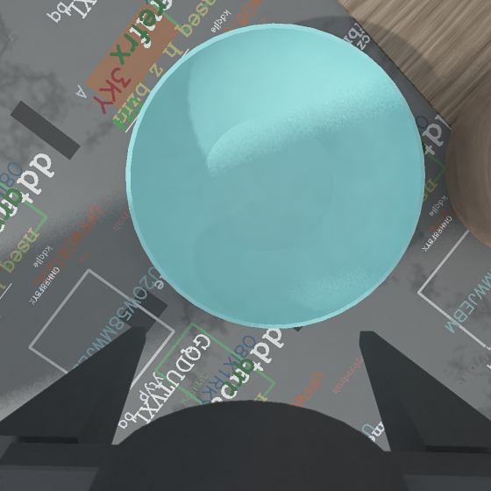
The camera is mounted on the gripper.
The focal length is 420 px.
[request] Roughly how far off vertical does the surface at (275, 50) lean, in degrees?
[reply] 30
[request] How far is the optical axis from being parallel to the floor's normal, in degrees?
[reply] 7
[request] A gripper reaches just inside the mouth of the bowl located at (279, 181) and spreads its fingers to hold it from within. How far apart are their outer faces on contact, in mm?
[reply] 147
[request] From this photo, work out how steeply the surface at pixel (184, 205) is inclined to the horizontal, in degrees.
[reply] 39
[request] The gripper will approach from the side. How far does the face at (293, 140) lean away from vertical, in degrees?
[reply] 90
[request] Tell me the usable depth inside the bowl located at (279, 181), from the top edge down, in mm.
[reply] 42
